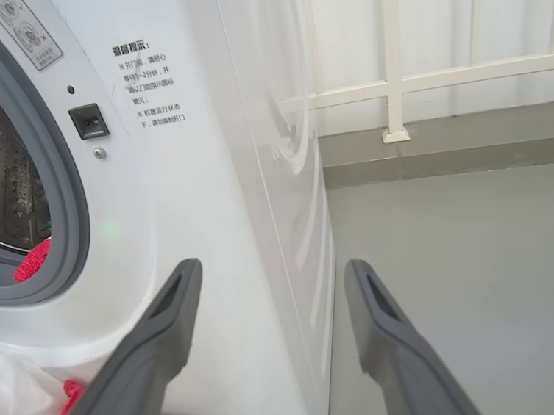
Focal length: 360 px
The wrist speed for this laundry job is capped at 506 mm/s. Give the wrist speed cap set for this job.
The wrist speed cap is 506 mm/s.

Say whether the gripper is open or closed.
The gripper is open.

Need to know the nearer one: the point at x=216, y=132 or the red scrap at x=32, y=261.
The point at x=216, y=132.

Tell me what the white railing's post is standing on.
The post is standing on a low grey ledge.

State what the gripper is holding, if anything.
The gripper isn't holding anything.

